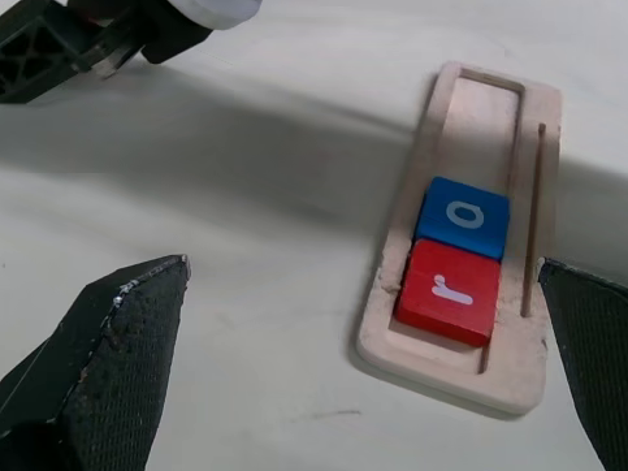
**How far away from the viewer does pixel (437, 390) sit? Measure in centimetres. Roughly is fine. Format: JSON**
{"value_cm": 16}

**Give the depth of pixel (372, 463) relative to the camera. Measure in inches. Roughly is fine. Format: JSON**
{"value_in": 6}

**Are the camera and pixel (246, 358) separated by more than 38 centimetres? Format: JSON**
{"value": false}

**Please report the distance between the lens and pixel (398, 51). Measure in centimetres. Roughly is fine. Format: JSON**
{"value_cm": 27}

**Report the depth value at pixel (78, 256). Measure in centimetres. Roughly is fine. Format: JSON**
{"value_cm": 18}

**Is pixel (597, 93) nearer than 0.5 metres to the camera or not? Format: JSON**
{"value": true}

